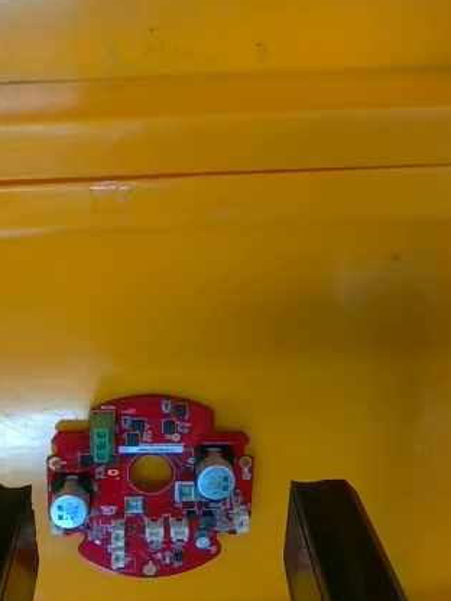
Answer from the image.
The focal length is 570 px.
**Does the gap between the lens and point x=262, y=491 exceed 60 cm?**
nope

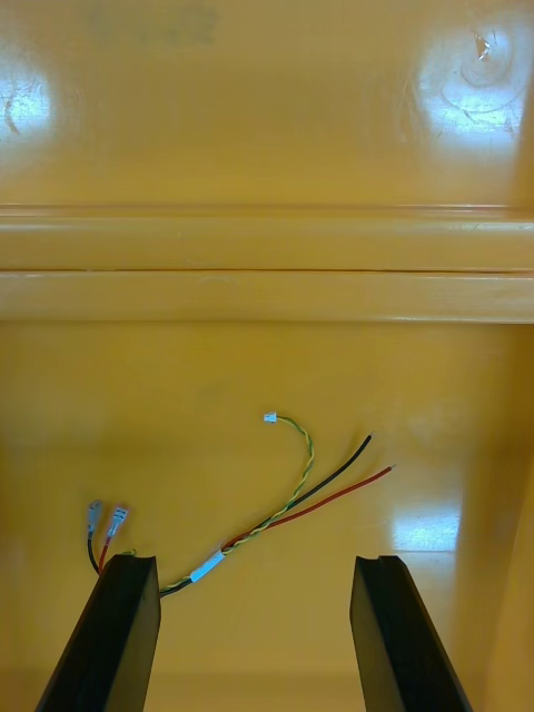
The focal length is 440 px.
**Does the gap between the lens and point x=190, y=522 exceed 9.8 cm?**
yep

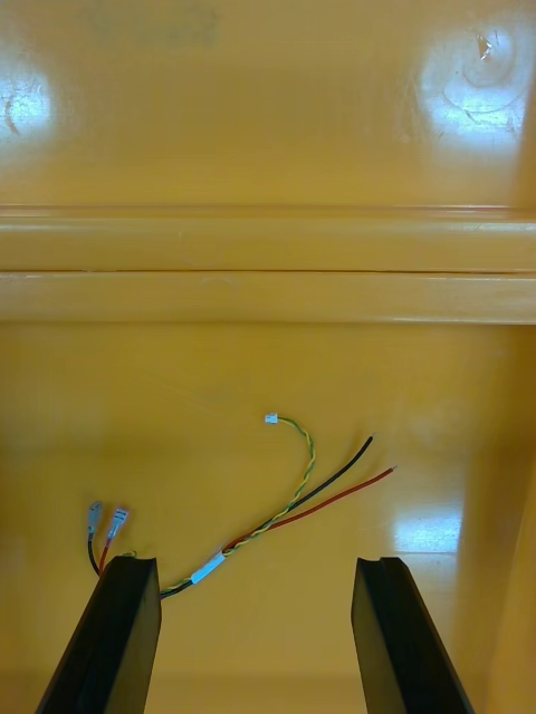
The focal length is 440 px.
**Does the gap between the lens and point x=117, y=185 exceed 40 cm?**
nope

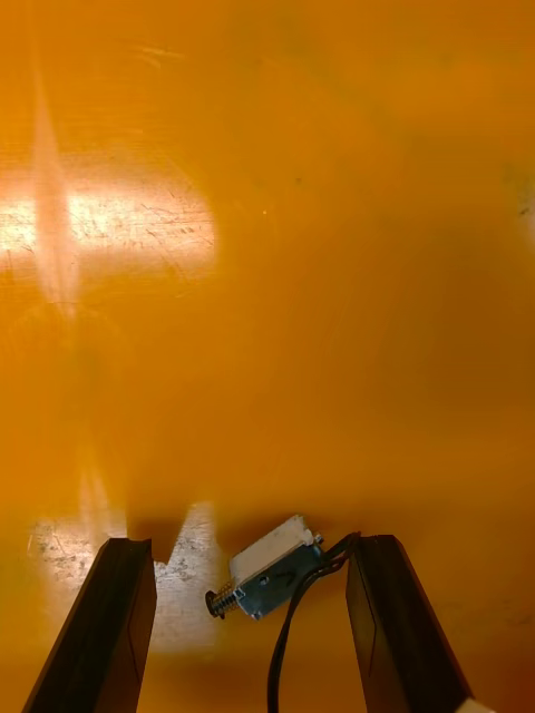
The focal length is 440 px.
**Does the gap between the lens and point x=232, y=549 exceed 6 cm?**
yep

